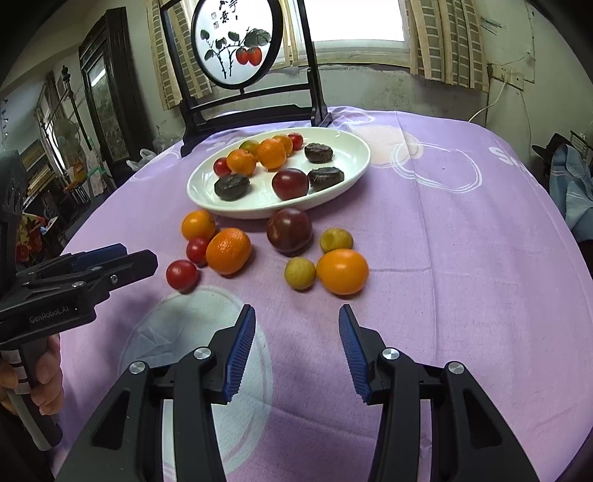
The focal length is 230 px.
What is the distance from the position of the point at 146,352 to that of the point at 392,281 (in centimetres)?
22.4

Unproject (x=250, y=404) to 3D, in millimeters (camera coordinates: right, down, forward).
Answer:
(-31, 102, 126)

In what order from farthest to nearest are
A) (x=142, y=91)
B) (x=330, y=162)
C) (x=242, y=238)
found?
(x=142, y=91), (x=330, y=162), (x=242, y=238)

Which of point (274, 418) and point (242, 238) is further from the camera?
point (242, 238)

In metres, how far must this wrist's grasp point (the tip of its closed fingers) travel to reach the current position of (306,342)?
0.037

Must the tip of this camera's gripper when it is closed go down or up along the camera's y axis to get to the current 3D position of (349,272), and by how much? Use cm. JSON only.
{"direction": "up", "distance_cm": 2.2}

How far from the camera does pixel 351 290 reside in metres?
0.162

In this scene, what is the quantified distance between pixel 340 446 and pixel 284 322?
0.099 meters

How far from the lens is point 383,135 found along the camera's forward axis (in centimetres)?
35.1

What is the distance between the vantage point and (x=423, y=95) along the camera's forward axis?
720 mm

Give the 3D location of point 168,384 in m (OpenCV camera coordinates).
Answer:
(-0.046, 0.047, 0.062)

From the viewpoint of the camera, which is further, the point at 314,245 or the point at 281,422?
the point at 314,245

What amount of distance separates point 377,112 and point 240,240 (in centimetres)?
46.9

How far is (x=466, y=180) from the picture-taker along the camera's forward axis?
24.0 cm

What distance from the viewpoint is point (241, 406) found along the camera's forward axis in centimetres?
12.6

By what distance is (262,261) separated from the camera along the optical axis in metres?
0.211

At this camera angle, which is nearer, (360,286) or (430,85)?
(360,286)

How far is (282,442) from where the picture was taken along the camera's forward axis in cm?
10.6

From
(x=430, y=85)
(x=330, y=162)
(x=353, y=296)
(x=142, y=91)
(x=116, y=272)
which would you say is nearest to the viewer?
(x=116, y=272)

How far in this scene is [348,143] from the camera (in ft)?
1.034

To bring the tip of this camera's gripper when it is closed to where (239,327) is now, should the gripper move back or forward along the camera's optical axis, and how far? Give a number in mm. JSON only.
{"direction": "back", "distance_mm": 31}

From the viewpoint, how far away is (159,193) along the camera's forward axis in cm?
35.6

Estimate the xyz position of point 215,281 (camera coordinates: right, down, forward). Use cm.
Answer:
(-7.7, 2.7, 20.3)

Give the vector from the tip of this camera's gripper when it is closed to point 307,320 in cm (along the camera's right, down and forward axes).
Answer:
(0.6, 1.4, 3.7)

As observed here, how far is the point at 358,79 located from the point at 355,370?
1106 mm

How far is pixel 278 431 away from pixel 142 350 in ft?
0.462

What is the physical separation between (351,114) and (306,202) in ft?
1.298
